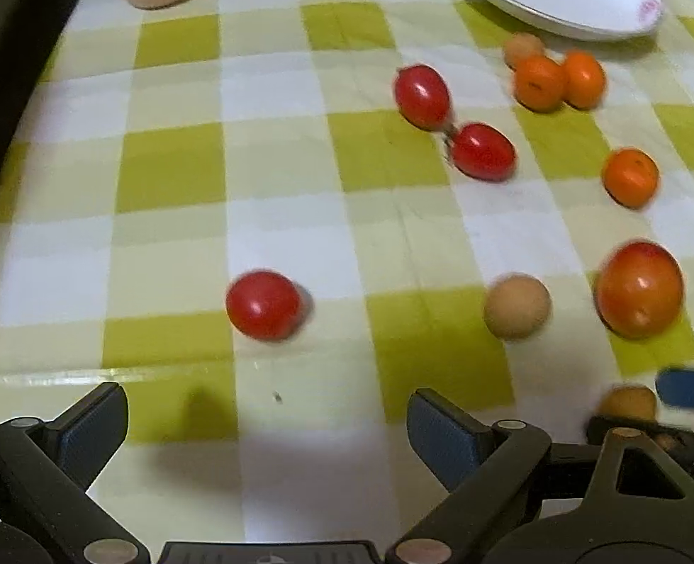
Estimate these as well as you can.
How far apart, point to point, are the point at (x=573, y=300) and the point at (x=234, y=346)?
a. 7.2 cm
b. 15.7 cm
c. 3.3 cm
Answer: b
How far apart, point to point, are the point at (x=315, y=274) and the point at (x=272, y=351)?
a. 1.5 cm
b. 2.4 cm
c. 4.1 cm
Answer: c
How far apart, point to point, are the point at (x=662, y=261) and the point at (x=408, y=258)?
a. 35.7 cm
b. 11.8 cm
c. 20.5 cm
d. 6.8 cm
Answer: b
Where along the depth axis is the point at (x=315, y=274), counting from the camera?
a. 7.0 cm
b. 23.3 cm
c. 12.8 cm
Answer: b
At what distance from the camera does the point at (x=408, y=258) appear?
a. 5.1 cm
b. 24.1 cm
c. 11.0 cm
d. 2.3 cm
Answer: b
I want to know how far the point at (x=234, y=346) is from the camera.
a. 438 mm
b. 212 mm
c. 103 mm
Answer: b
